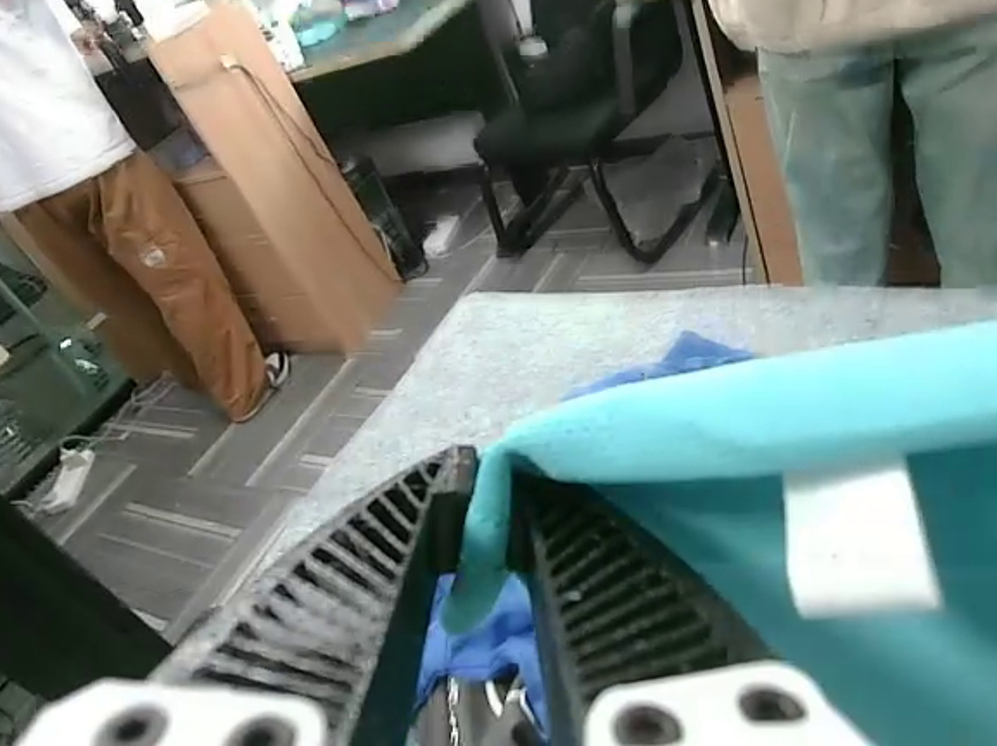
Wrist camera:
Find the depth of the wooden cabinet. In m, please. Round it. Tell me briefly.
Its depth is about 2.1 m.

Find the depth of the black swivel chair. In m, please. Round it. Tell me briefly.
Its depth is about 1.9 m.

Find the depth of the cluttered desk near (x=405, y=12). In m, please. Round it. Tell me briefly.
Its depth is about 2.2 m.

